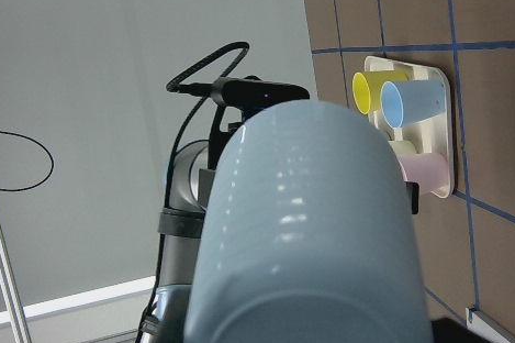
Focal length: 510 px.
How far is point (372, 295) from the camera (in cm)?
10.4
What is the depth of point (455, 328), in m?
0.128
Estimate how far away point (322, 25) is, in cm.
133.1
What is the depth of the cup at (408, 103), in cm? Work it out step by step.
True size ~ 10.2 cm
Edges: (381, 103), (445, 103)
Apparent size = 445 - 381 = 64 px
Depth = focal length * true size / apparent size = 510 * 10.2 / 64 = 81.3 cm
